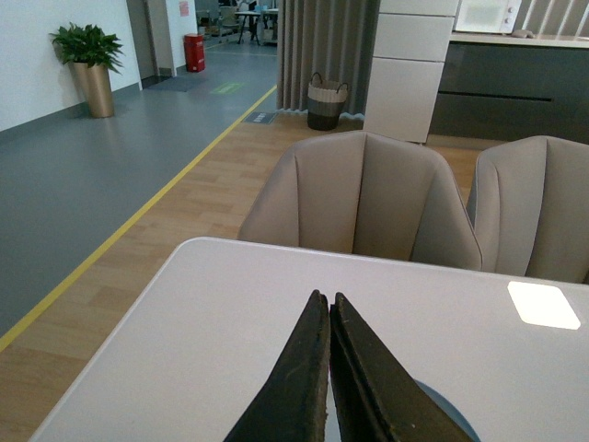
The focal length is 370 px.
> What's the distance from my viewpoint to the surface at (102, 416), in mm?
Approximately 433 mm.
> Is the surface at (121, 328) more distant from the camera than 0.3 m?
Yes
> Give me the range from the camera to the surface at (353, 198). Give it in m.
Roughly 0.790 m from the viewpoint.
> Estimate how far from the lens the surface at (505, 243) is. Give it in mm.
Maybe 790 mm.
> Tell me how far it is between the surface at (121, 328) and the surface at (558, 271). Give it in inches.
Roughly 36.3 in.
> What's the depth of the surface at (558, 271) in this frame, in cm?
About 84.3 cm from the camera.
